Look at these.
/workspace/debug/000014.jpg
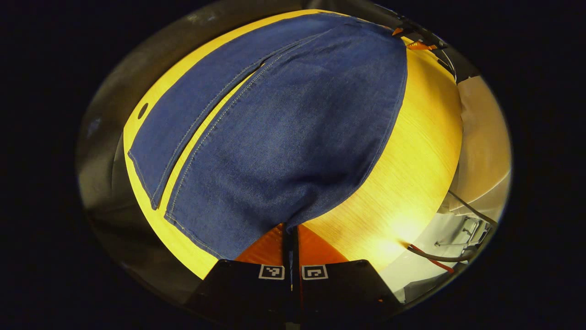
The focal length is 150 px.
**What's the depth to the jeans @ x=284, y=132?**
13.8 cm.

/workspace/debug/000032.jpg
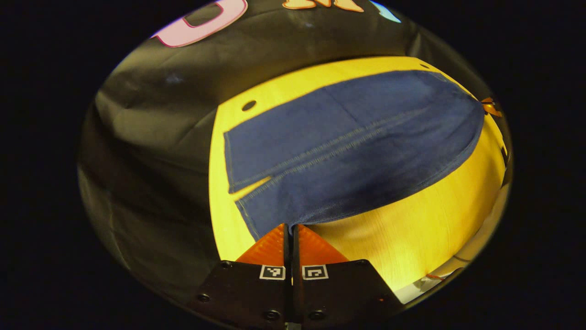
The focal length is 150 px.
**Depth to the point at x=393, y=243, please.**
11.7 cm.

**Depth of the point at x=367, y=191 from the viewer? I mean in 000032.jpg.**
15.4 cm.

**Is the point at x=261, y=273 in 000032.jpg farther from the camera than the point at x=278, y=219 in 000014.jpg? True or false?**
False.

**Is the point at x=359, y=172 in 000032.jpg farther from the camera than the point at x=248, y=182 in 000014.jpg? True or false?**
True.

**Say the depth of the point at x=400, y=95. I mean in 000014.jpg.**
12.3 cm.

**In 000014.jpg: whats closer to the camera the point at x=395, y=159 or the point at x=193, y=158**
The point at x=395, y=159.

